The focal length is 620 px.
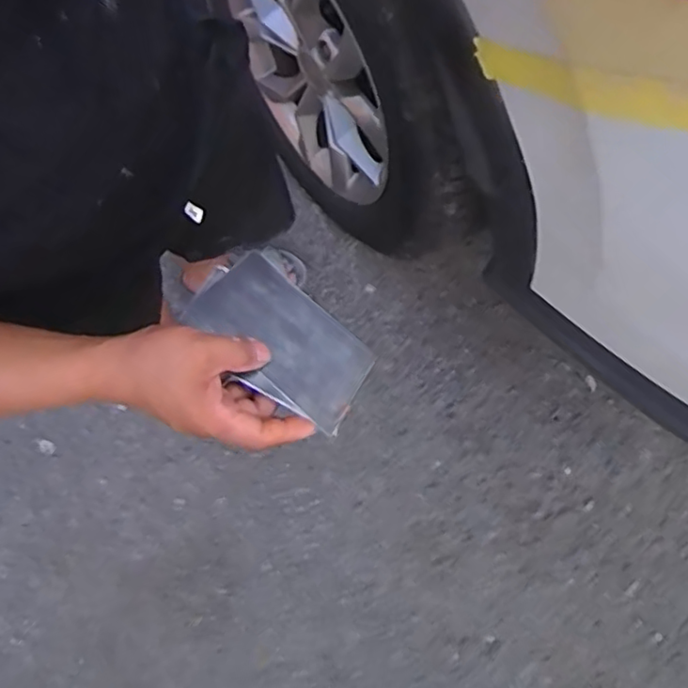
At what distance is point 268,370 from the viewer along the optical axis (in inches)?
17.93

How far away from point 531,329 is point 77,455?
101.6 cm

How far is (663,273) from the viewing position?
597 millimetres

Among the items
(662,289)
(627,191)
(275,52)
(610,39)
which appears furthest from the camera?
(275,52)

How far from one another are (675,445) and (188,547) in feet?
3.38

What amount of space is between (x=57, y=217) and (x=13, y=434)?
1.09m

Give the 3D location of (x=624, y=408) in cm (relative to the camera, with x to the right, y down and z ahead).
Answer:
(58.9, 13.2, 136.9)

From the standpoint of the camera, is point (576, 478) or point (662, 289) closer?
point (662, 289)

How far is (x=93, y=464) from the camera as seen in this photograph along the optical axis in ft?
4.13

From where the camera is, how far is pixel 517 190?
66.2cm

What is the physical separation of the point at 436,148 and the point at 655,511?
3.209 feet

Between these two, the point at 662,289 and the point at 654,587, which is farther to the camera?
the point at 654,587

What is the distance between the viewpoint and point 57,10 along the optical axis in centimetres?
24.0

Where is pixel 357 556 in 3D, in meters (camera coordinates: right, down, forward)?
(0.023, 0.412, 1.255)

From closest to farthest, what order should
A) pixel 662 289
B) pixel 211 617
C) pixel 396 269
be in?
pixel 662 289 < pixel 211 617 < pixel 396 269

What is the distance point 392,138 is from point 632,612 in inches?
41.15

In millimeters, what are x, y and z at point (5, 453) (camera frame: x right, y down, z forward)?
(-693, 222, 1250)

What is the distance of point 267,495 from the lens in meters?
1.26

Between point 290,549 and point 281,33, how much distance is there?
3.081 ft

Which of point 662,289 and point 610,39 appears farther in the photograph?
point 662,289

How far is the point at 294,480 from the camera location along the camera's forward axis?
127.1 centimetres

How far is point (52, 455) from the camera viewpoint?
4.112ft

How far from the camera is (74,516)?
125.6cm
